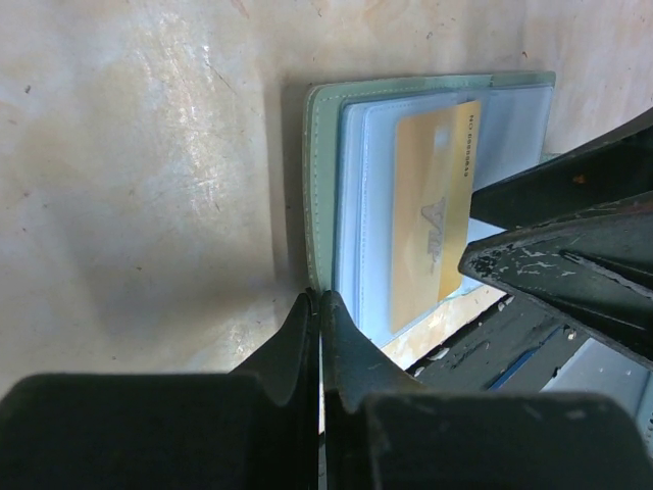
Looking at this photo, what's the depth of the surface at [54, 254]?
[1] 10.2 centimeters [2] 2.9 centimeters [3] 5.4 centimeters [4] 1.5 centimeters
[1]
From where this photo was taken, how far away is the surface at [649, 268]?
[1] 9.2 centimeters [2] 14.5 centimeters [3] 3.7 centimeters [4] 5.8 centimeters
[2]
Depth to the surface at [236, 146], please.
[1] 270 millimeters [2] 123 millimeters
[2]
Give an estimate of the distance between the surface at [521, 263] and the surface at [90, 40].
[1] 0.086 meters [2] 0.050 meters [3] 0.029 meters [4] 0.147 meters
[4]
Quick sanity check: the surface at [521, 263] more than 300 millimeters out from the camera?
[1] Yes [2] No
[2]
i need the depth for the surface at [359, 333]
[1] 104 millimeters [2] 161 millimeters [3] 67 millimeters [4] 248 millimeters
[1]
